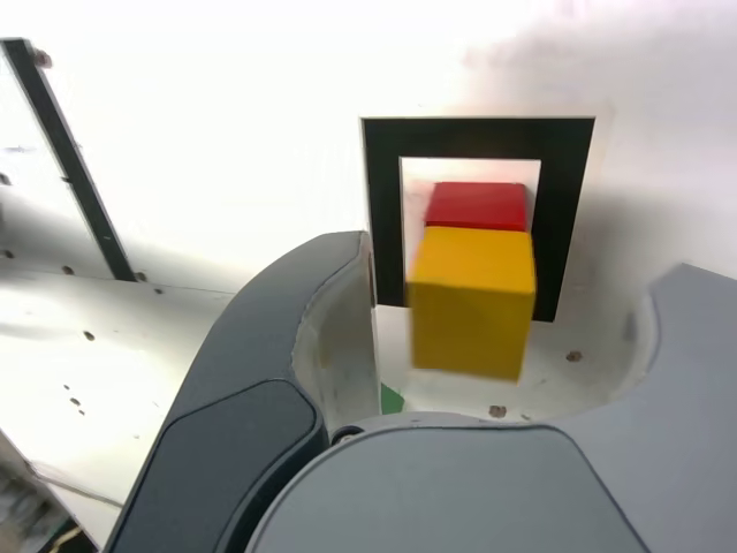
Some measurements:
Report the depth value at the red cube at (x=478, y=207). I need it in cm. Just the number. 18.2
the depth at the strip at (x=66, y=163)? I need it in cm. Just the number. 26.3
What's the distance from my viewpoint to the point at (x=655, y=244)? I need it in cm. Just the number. 19.9
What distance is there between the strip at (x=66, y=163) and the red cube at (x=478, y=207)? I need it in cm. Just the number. 24.0
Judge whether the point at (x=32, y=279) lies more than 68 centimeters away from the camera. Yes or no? no
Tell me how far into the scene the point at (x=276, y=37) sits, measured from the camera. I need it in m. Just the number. 0.192
